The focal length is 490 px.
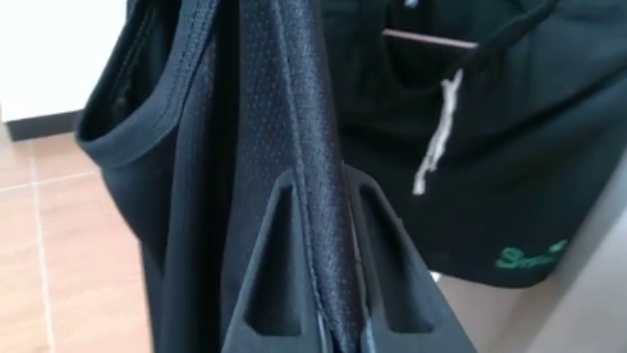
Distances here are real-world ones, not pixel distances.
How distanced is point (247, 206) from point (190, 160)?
0.023 m

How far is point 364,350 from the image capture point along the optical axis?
8.8 centimetres

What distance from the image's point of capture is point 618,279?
0.663m

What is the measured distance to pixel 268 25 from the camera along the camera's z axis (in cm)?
11.9

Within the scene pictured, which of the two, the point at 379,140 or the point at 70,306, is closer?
the point at 379,140

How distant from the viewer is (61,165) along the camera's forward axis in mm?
1700

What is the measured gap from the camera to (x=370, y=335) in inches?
3.49

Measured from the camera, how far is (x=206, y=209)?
156 millimetres

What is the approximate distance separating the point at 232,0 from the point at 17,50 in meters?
1.955

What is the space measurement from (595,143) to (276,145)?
0.595m

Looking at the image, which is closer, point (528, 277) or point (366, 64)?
point (366, 64)

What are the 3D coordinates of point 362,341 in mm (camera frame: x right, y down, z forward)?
(9, 31, 89)

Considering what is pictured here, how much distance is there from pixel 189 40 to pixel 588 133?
1.902 ft

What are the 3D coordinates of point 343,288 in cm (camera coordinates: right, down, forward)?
(0.5, 2.1, 9.3)

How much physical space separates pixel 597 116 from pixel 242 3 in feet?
1.896

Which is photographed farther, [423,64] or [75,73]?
[75,73]

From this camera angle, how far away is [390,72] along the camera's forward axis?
54.4cm

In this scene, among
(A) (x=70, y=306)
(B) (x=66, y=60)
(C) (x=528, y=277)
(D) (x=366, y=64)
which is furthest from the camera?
(B) (x=66, y=60)

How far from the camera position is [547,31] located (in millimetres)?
544

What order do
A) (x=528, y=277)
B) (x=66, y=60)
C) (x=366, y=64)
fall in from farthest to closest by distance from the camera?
1. (x=66, y=60)
2. (x=528, y=277)
3. (x=366, y=64)

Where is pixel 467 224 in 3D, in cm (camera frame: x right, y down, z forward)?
(21.6, 6.8, 69.9)

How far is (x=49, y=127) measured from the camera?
1.817 metres

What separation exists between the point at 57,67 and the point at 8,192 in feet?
1.714
